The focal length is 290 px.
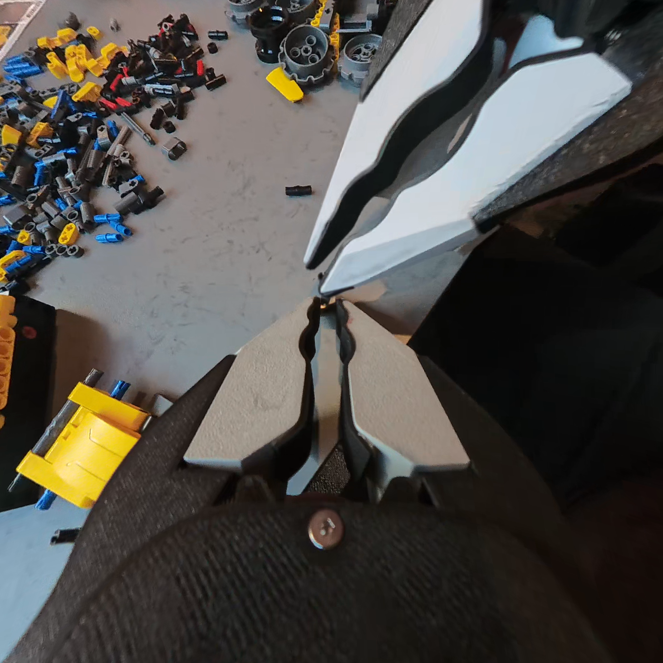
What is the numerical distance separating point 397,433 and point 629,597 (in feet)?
0.56

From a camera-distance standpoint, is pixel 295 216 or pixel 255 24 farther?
pixel 255 24

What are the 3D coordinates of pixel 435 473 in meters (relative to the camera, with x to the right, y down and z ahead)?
(0.023, 0.031, 0.063)

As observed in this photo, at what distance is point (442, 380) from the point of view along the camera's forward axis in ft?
0.28

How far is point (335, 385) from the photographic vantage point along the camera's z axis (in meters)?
0.14

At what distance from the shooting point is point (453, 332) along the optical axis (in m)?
0.27

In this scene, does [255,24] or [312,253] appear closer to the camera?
[312,253]

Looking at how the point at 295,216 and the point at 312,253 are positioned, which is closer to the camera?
the point at 312,253

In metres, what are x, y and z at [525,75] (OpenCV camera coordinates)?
(0.052, -0.068, 0.076)

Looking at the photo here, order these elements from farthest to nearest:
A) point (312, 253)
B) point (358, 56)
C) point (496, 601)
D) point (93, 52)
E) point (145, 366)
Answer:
point (93, 52) > point (358, 56) > point (145, 366) > point (312, 253) > point (496, 601)

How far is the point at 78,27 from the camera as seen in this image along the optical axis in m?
0.26

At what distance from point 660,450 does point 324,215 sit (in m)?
0.27

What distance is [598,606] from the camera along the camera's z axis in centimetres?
14.5

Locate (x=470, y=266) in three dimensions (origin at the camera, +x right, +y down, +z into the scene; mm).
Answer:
(135, -64, 280)

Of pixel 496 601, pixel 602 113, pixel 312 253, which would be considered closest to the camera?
pixel 496 601

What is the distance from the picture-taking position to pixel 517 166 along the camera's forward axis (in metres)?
0.08

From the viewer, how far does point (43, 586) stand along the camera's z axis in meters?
0.13

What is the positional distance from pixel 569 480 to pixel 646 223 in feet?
1.64

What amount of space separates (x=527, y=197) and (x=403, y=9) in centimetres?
8.0

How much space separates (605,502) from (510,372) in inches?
3.75

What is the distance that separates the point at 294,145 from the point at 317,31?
0.272 feet

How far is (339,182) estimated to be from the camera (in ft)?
0.36

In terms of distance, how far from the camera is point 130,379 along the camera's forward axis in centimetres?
15.3
